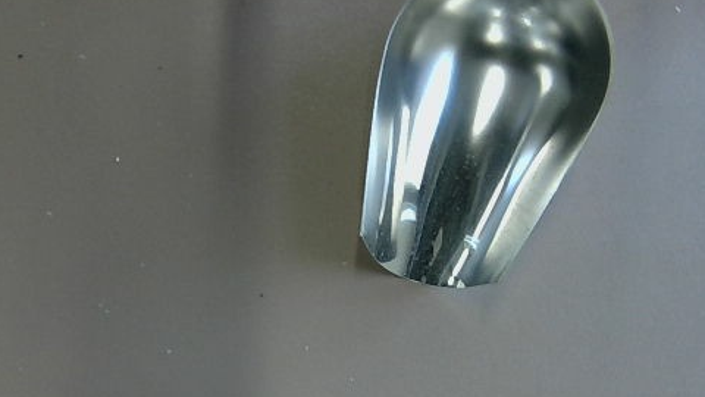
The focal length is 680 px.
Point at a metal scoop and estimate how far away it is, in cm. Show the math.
Pixel: (489, 119)
Opposite edges: (381, 65), (598, 112)
Size in pixels = sqrt((598 - 381)^2 + (112 - 65)^2) = 222 px
True size ≈ 9.5 cm
Depth = focal length * true size / size in pixels = 680 * 9.5 / 222 = 29.1 cm
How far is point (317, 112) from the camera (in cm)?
33.1
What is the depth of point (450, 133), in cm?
30.5
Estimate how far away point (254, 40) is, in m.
0.33
